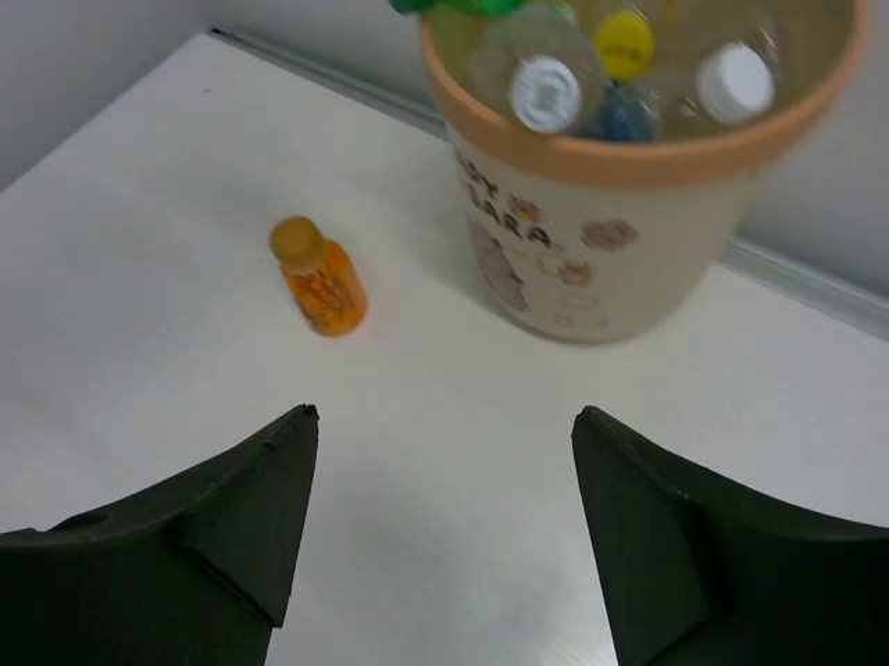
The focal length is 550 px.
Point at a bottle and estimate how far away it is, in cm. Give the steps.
Pixel: (316, 267)
Endpoints: (290, 289), (349, 259)
Size in the image = √((349 - 290)² + (289 - 259)²) = 66 px
Actual size ≈ 5.5 cm
Depth = focal length · actual size / size in the image = 550 · 5.5 / 66 = 45.8 cm
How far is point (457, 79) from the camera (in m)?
0.307
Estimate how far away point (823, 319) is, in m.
0.471
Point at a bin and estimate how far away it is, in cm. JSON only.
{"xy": [597, 235], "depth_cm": 32.9}
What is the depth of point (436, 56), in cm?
30.1
